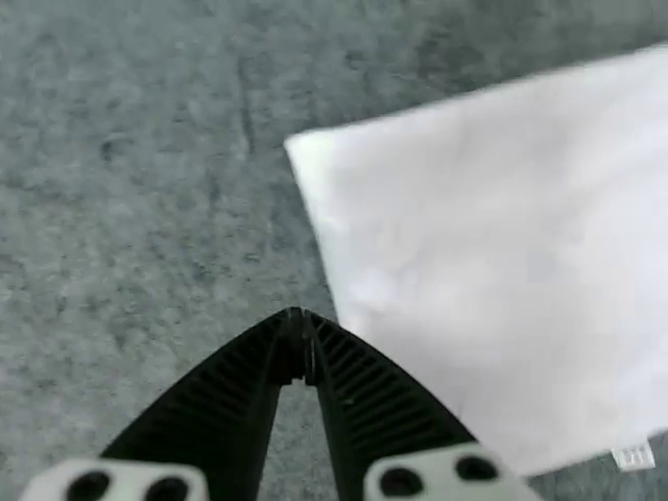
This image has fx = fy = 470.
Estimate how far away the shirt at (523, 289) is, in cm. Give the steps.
True size ≈ 16.5 cm
Endpoints: (475, 91), (567, 464)
Apparent size = sqrt((567 - 475)^2 + (464 - 91)^2) = 384 px
Distance = focal length * true size / apparent size = 470 * 16.5 / 384 = 20.2 cm
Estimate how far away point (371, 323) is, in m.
0.193
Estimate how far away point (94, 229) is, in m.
0.181
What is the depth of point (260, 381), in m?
0.101
